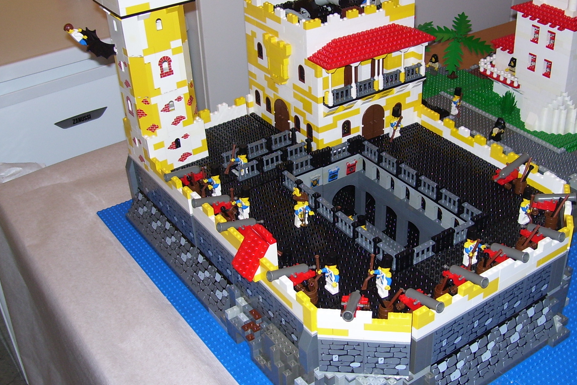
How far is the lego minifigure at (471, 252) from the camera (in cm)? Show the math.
Opposite edges: (476, 232), (463, 266)
True size ≈ 4.0 cm
Apparent size = sqrt((476 - 463)^2 + (266 - 232)^2) = 36 px
Focal length ≈ 730 px
Depth = focal length * true size / apparent size = 730 * 4.0 / 36 = 81.1 cm
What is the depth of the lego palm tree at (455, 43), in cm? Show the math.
Opposite edges: (419, 24), (454, 73)
True size ≈ 11.1 cm
Apparent size = sqrt((454 - 419)^2 + (73 - 24)^2) = 60 px
Depth = focal length * true size / apparent size = 730 * 11.1 / 60 = 135.1 cm
